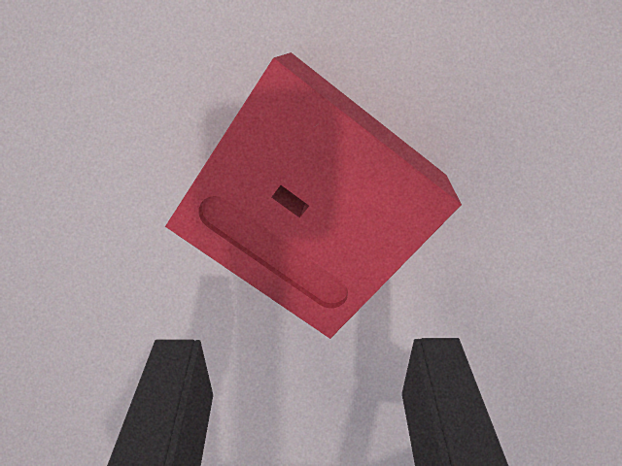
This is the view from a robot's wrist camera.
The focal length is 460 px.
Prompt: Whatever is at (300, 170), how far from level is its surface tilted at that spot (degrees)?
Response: 0°

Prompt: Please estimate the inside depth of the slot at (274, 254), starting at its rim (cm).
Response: 0.3 centimeters

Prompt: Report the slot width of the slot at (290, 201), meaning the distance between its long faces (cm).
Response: 0.5 centimeters

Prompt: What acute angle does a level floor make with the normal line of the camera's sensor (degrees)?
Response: 65°

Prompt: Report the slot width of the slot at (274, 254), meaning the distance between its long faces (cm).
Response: 1.2 centimeters

